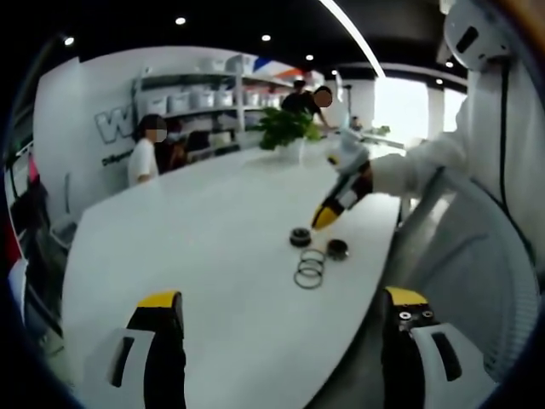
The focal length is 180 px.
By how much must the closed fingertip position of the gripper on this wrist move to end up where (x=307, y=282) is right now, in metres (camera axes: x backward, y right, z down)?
(-0.145, 0.042, 0.056)

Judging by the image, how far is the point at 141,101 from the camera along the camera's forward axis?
4.160 ft

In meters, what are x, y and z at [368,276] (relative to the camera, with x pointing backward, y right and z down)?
(-0.256, 0.147, 0.111)

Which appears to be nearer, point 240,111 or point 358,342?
point 358,342

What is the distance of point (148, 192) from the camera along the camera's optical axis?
67.9cm

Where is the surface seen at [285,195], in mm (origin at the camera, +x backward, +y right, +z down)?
(-554, 23, -39)

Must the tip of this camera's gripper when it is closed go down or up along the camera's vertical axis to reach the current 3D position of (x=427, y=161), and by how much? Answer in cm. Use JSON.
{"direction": "up", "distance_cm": 15.3}

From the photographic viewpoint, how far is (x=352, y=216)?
1.401ft

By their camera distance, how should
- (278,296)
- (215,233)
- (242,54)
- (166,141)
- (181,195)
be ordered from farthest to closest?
(242,54)
(166,141)
(181,195)
(215,233)
(278,296)

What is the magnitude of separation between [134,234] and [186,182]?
41.0 centimetres

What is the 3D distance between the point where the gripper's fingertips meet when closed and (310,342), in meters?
0.122

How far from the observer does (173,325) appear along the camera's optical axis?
6.3 cm

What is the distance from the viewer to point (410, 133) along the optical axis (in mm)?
3546

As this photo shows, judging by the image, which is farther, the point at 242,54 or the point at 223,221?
the point at 242,54

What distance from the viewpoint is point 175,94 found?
4.999 ft

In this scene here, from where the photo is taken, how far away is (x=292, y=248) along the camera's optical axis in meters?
0.336

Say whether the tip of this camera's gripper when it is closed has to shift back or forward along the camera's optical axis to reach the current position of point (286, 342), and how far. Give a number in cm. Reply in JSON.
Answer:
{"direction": "forward", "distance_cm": 5.9}

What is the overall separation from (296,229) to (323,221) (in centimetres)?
5.6

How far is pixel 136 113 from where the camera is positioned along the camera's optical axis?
5.176ft

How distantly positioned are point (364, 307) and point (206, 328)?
0.218 meters

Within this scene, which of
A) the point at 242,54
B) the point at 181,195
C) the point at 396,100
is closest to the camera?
the point at 181,195

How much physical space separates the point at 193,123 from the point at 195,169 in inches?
75.67

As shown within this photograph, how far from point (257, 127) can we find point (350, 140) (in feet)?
2.396

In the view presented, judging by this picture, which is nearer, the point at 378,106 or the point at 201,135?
the point at 201,135

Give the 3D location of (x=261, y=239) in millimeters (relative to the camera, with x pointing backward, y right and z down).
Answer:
(-362, -33, 64)

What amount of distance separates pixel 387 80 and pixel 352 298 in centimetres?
553.2

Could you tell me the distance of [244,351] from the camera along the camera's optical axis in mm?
163
